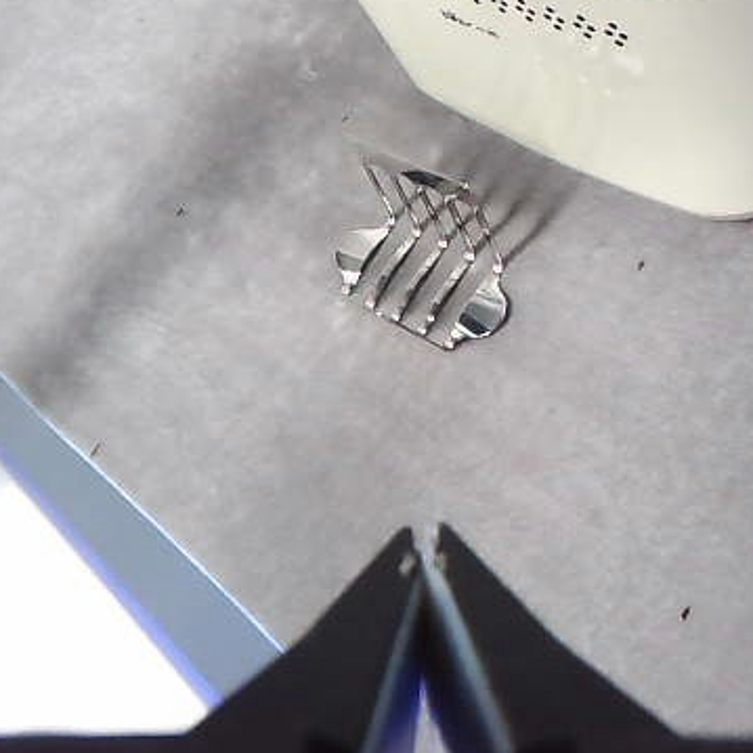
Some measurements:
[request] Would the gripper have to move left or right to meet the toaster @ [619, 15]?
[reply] right
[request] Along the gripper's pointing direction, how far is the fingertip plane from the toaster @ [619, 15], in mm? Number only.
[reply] 236
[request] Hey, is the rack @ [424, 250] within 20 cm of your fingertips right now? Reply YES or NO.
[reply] NO.
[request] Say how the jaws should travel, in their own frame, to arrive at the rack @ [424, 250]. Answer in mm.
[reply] left 1, down 53, forward 395
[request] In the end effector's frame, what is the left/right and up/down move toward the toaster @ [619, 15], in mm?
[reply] right 65, up 67
